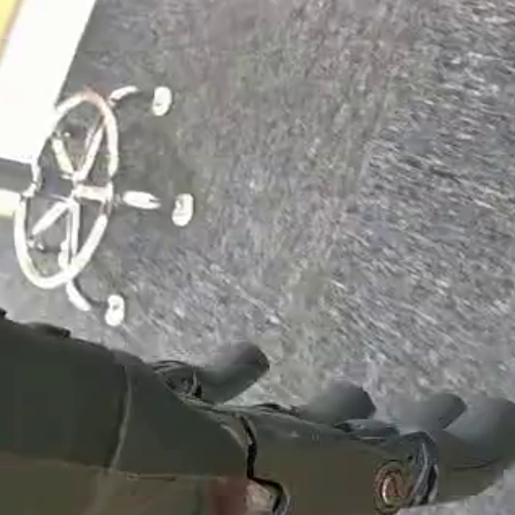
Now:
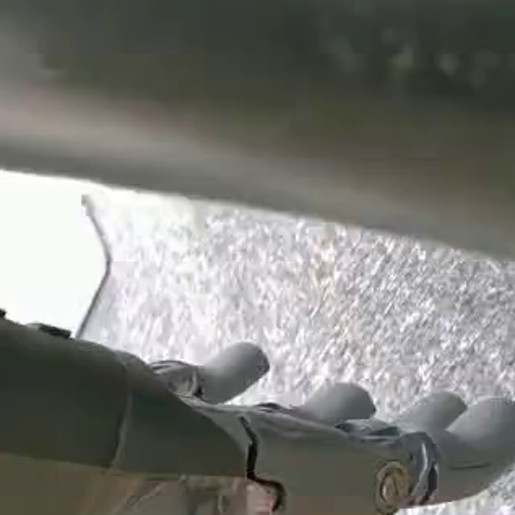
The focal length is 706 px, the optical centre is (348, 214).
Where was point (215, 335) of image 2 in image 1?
out of view
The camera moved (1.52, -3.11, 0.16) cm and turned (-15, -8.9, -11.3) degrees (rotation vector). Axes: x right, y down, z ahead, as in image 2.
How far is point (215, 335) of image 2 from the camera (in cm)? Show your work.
In image 1: out of view, so can't triangulate
Depth by eye ≈ 103.2 cm
